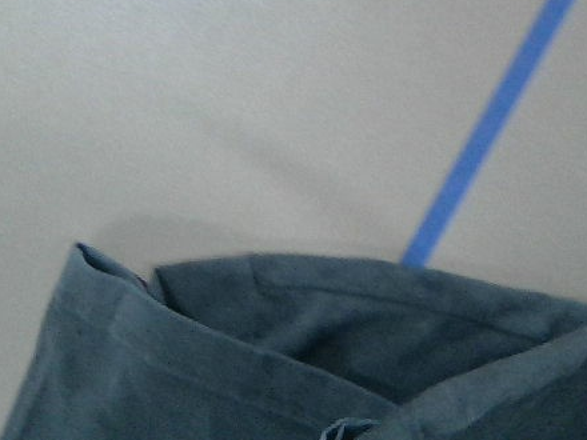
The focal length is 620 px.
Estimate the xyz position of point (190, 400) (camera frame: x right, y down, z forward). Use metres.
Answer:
(-0.042, 0.074, 0.258)

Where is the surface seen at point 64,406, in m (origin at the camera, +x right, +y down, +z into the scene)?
(-0.096, 0.078, 0.264)

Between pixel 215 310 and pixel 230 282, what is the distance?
13 millimetres

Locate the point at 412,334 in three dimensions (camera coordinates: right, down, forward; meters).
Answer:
(0.048, 0.045, 0.250)

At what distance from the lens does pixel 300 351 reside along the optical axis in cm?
25.3

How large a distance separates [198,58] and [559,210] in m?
0.161

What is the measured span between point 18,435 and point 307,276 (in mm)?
142

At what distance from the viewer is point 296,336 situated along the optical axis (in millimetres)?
252

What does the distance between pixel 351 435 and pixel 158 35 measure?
0.567ft

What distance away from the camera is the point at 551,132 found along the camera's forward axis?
24.7cm

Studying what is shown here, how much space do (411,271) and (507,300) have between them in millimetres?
39

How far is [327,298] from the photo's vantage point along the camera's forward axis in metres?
0.250

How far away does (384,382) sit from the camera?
253 mm

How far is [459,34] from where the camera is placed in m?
0.247

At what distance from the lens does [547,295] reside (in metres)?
0.250

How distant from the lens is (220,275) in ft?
0.837

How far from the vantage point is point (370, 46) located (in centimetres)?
25.0

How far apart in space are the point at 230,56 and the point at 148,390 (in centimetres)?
14.1
